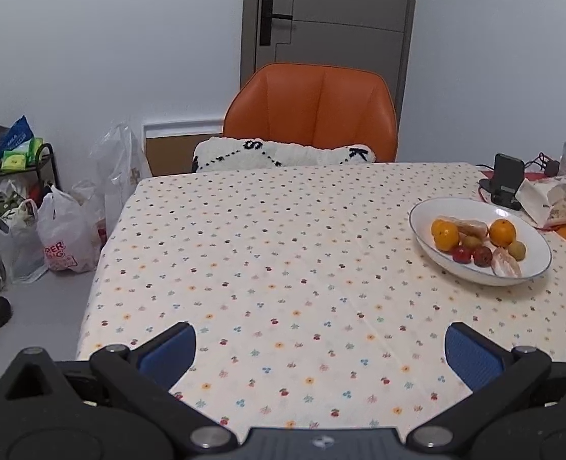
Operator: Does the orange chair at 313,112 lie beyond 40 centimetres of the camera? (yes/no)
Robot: yes
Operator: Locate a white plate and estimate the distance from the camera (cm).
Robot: 433,216, 51.4 centimetres
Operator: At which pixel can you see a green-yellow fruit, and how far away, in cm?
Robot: 516,250, 44.4 centimetres
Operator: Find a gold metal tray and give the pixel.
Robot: I can't see the gold metal tray here.
